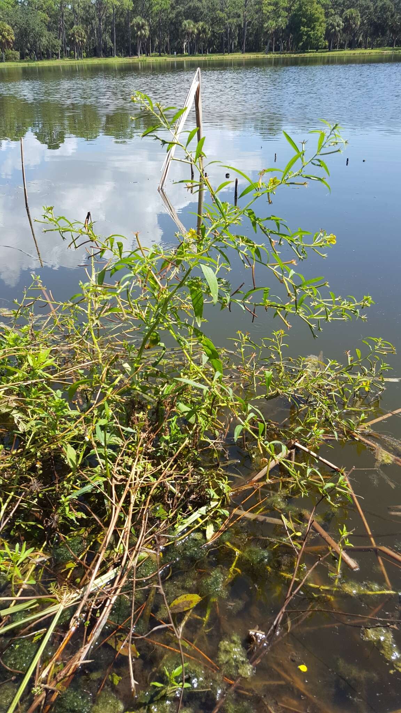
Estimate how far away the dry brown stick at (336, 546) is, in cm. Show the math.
Opposite edges: (311, 523), (357, 569)
Real size ≈ 31.5 cm
Apparent size = √((357 − 311)² + (569 − 523)²) = 65 px
Focal length ≈ 440 px
Depth = focal length × real size / apparent size = 440 × 31.5 / 65 = 213.2 cm
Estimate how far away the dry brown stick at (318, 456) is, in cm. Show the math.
Opposite edges: (293, 443), (343, 473)
Real size ≈ 32.7 cm
Apparent size = √((343 − 293)² + (473 − 443)²) = 58 px
Depth = focal length × real size / apparent size = 440 × 32.7 / 58 = 248.1 cm
